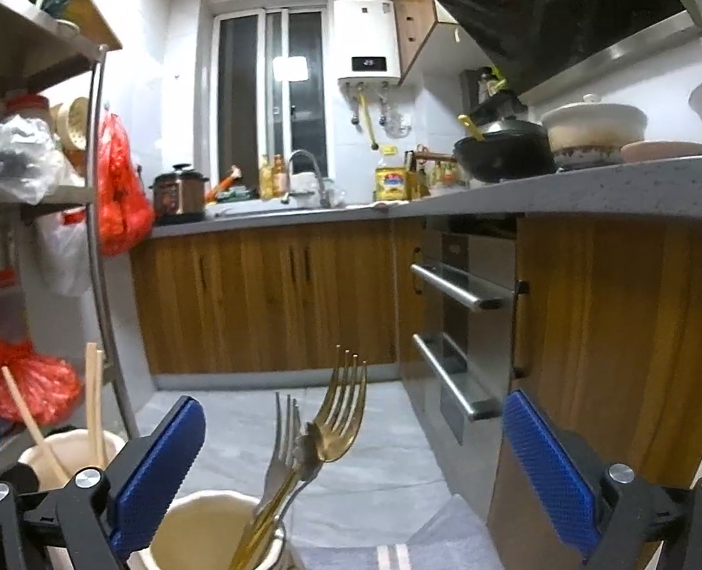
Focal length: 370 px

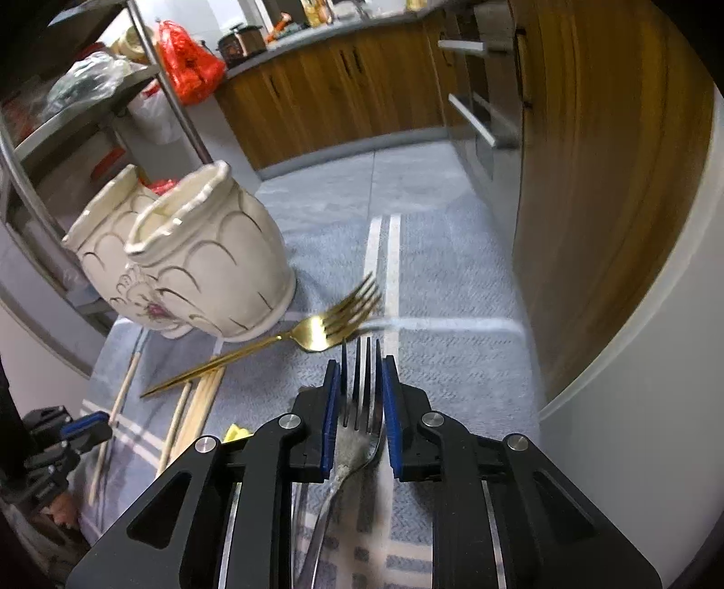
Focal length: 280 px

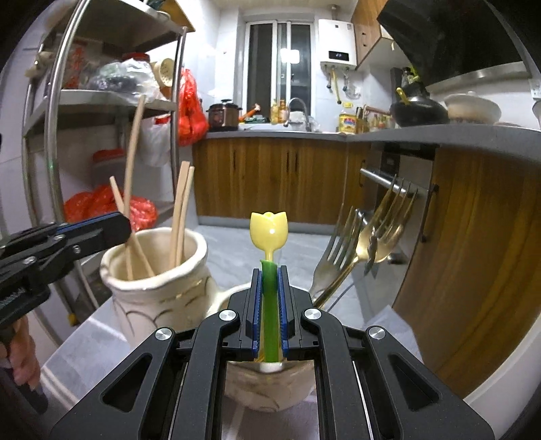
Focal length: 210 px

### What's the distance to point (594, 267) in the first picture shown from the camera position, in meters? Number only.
0.332

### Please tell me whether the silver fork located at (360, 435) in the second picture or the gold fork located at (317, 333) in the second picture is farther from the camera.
gold fork

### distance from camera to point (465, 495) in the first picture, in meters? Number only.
0.764

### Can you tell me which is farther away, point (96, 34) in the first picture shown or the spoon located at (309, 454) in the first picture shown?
point (96, 34) in the first picture shown

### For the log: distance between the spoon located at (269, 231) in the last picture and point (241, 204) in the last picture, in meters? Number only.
1.514

